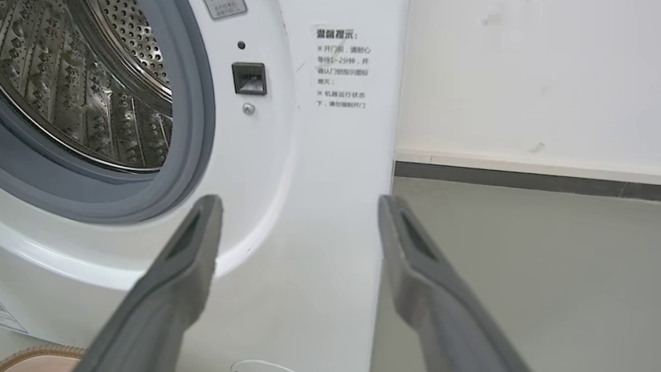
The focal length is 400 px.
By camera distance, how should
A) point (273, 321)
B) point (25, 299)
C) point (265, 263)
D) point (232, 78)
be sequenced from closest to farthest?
1. point (232, 78)
2. point (265, 263)
3. point (273, 321)
4. point (25, 299)

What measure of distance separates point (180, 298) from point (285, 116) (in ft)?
0.68

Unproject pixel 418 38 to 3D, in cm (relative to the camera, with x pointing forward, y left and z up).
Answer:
(79.9, -17.3, 29.5)

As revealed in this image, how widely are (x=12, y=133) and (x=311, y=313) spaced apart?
15.92 inches

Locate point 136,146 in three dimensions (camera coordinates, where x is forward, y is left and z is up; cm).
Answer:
(65.5, 33.7, 7.0)

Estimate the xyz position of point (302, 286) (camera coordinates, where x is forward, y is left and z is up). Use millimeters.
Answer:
(361, 26, -92)

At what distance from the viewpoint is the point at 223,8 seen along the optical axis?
9.43 inches

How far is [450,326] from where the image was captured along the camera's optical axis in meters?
0.08

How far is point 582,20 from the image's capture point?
2.367 feet

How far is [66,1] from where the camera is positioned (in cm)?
62.7

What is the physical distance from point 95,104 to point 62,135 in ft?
0.63

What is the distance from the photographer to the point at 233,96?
27.7 centimetres

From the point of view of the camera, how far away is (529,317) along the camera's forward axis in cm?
67.6

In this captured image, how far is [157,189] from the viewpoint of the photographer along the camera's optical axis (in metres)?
0.34

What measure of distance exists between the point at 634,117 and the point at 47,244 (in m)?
1.02

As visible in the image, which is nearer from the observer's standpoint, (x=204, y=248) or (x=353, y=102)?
(x=204, y=248)

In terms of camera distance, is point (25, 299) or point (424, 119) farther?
point (424, 119)

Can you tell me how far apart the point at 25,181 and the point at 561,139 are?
0.94 meters

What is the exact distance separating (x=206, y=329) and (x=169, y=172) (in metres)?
0.21

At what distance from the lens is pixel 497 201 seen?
91.7 cm

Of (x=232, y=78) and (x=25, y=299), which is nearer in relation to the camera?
(x=232, y=78)

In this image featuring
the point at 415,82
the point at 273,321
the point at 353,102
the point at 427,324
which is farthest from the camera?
the point at 415,82

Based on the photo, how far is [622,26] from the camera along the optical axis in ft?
2.34
